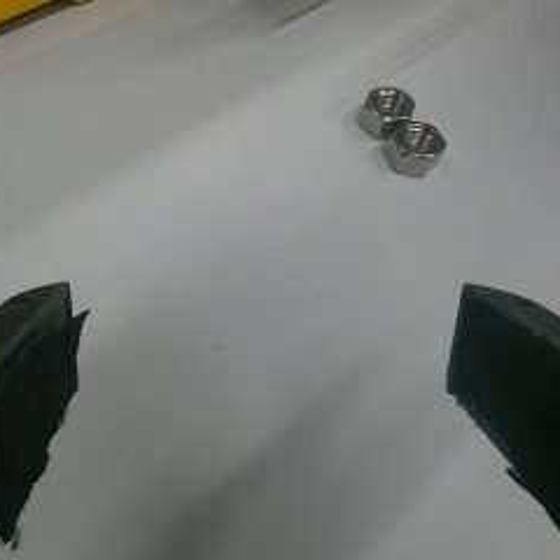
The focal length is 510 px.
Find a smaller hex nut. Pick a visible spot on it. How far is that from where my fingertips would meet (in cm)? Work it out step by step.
Where the fingertips would meet: at (262, 313), depth ≈ 11.4 cm
Smaller hex nut: at (416, 143), depth ≈ 21.9 cm
Forward = object depth − fingertip depth = 21.9 − 11.4 = 10.5 cm
Right of the fingertips ≈ 7.6 cm
Down from the fingertips ≈ -6.7 cm
Distance = √(forward² + right² + down²) = √(10.5² + 7.6² + (-6.7)²) = 14.6 cm
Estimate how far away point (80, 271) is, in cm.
20.0
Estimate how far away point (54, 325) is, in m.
0.088
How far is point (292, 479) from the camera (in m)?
0.163
